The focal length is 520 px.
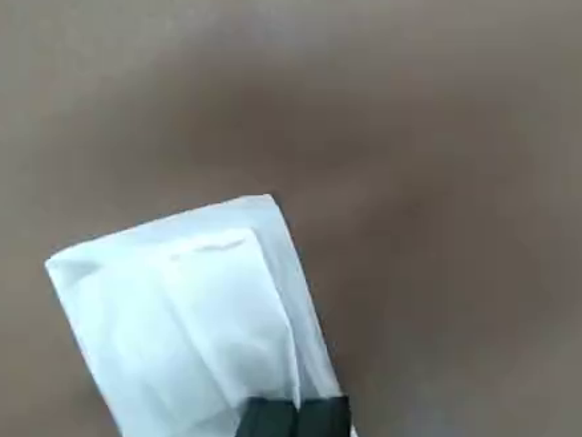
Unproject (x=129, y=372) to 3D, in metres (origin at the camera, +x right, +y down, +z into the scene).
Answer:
(-0.052, 0.050, 0.166)

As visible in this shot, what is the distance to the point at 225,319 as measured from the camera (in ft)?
0.51

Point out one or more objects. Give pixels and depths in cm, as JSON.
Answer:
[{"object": "white tissue", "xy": [197, 326], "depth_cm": 15.8}, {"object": "table", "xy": [540, 140], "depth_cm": 13.6}]

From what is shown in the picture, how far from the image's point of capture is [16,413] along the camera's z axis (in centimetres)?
17.2

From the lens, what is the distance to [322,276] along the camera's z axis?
0.15m

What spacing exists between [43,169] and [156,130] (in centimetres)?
3.3

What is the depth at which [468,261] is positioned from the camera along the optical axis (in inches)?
5.83

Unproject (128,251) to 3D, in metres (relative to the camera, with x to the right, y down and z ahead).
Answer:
(-0.047, 0.010, 0.153)

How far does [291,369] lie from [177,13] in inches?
4.09

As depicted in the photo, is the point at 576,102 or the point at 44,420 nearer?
the point at 576,102

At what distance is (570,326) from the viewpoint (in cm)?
15.4

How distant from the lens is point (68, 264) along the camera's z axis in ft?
0.50

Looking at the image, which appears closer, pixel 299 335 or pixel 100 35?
pixel 100 35

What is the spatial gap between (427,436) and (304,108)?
0.386 ft

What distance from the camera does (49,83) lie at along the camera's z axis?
0.14m

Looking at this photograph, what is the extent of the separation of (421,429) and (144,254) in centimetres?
10.9

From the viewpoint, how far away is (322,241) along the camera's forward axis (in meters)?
0.15

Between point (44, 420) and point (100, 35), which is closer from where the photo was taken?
point (100, 35)
